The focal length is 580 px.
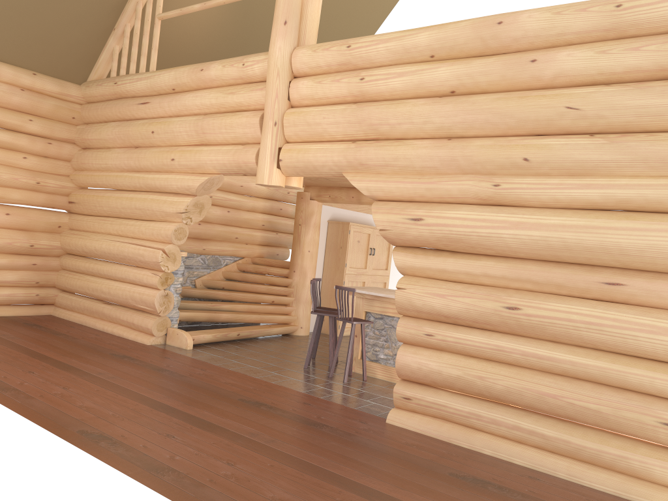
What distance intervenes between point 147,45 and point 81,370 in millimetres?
5870

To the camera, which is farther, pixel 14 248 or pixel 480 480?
pixel 14 248

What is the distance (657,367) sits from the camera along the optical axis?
4960 millimetres

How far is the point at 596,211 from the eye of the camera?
5397mm

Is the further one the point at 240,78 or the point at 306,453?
the point at 240,78

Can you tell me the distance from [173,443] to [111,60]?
8272 mm

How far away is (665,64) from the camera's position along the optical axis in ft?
16.7

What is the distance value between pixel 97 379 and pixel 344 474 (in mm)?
3567

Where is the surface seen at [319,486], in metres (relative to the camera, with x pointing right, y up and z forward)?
(-0.11, -1.83, 4.48)

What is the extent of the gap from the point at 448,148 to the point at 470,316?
5.91ft

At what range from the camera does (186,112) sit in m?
9.16

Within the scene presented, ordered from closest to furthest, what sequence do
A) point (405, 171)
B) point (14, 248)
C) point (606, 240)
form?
point (606, 240)
point (405, 171)
point (14, 248)

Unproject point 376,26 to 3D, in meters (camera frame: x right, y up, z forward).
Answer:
(1.05, 5.52, 14.25)

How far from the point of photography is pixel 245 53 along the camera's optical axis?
1263cm

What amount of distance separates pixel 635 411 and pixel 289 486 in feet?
9.86

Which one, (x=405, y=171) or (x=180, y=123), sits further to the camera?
(x=180, y=123)

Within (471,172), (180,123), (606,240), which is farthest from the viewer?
(180,123)

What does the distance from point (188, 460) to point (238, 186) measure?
777 centimetres

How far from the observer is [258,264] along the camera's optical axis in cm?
1248

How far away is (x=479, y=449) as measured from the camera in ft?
18.8

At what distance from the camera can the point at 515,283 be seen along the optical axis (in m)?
5.81

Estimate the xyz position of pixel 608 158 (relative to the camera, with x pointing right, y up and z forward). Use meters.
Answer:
(2.49, 0.83, 5.24)

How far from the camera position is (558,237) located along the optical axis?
213 inches
